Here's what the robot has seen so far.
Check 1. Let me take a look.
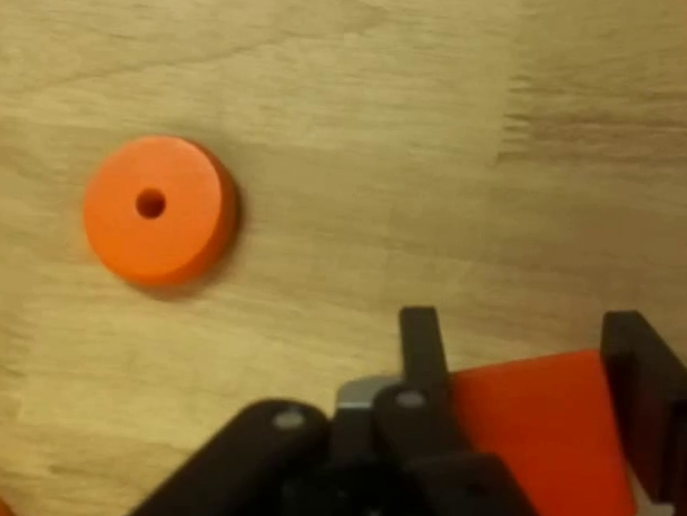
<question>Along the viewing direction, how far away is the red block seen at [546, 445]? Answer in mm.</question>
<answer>147 millimeters.</answer>
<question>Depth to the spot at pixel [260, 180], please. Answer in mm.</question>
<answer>Looks like 204 millimeters.</answer>
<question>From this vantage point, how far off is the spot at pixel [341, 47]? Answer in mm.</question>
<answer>Roughly 207 millimeters from the viewpoint.</answer>
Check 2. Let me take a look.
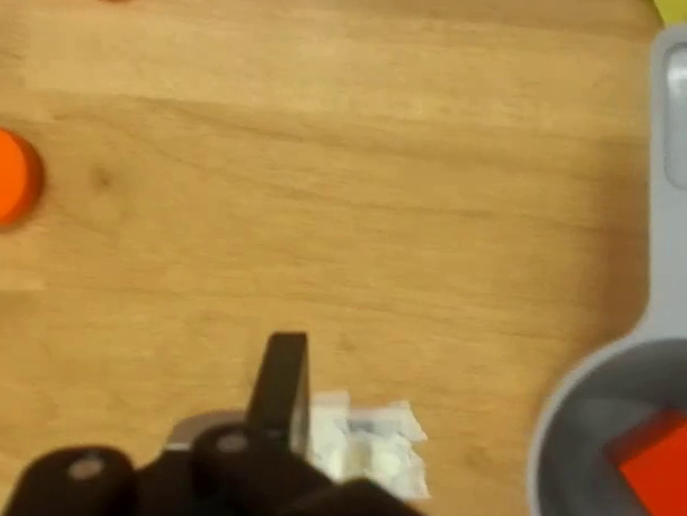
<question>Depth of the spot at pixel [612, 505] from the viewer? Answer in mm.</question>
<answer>I'd say 272 millimeters.</answer>
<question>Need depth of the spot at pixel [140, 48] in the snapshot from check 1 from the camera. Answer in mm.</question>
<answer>Approximately 218 millimeters.</answer>
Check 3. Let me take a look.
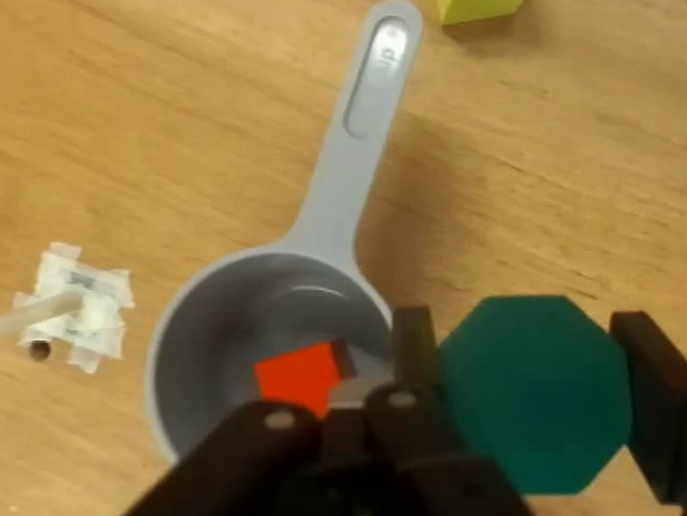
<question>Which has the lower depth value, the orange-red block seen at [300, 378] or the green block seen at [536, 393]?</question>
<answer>The green block, it seems.</answer>
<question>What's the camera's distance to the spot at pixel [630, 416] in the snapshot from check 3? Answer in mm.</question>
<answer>About 153 millimeters.</answer>
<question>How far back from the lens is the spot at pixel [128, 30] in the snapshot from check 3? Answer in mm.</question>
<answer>Its depth is about 332 millimeters.</answer>
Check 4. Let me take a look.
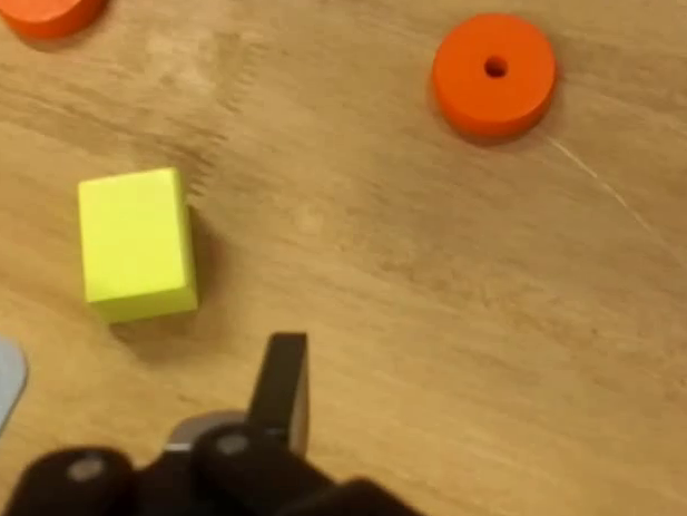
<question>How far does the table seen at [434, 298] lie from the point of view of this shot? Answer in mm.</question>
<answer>That's 237 millimeters.</answer>
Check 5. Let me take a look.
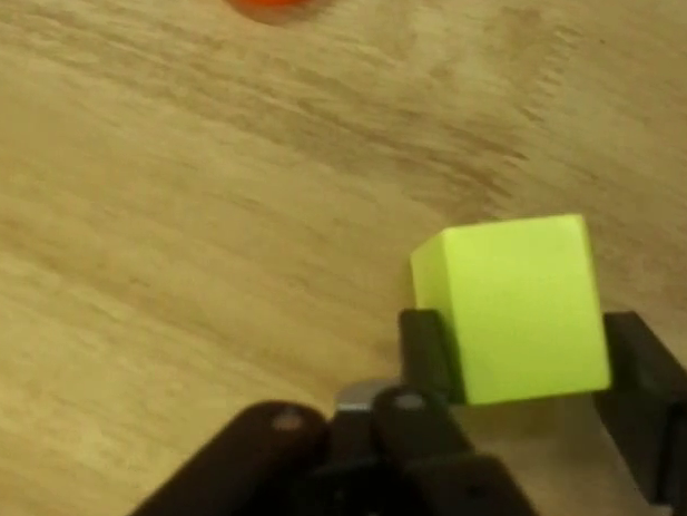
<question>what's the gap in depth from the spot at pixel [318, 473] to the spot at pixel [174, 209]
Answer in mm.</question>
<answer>Looks like 73 millimeters.</answer>
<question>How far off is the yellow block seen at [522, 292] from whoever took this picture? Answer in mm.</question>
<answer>153 millimeters or so.</answer>
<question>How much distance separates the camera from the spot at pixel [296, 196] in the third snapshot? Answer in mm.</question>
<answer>About 319 millimeters from the camera.</answer>
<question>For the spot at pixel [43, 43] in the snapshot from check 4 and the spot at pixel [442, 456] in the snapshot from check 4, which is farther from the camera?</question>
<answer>The farther one is the spot at pixel [43, 43] in the snapshot from check 4.</answer>
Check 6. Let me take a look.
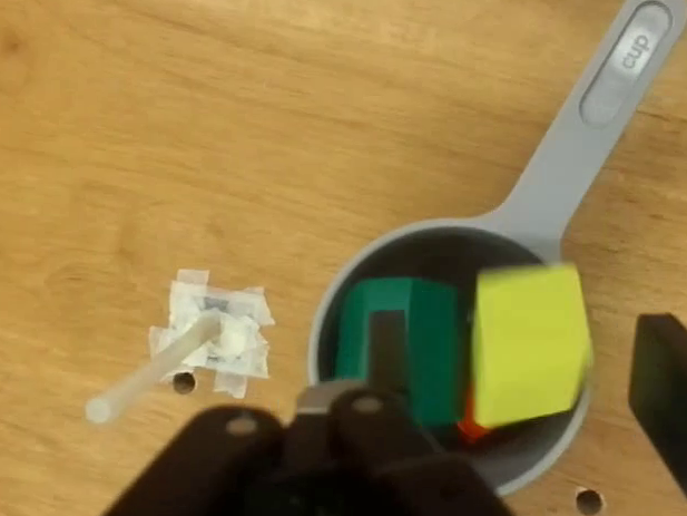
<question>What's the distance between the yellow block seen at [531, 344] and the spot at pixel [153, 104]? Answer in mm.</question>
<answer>Straight line: 192 millimeters.</answer>
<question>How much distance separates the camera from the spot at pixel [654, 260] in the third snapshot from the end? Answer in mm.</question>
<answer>That's 232 millimeters.</answer>
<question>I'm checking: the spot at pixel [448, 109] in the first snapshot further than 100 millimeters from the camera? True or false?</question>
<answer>True.</answer>
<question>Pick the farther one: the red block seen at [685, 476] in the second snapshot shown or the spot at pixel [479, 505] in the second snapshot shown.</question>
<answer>It would be the spot at pixel [479, 505] in the second snapshot shown.</answer>
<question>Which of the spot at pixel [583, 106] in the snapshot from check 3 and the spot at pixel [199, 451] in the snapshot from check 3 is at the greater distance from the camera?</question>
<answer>The spot at pixel [583, 106] in the snapshot from check 3, it's more distant.</answer>
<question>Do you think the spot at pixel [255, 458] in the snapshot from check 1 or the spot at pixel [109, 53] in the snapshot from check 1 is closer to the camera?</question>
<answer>The spot at pixel [255, 458] in the snapshot from check 1, it seems.</answer>
